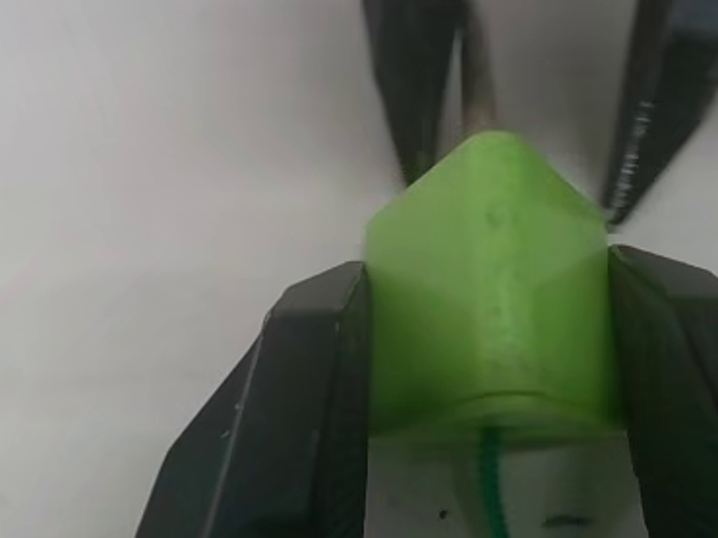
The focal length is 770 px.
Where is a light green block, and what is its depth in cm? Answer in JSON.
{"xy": [490, 293], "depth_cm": 7.7}
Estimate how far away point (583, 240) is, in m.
0.09
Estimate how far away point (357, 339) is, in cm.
8.0
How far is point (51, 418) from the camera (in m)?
0.09
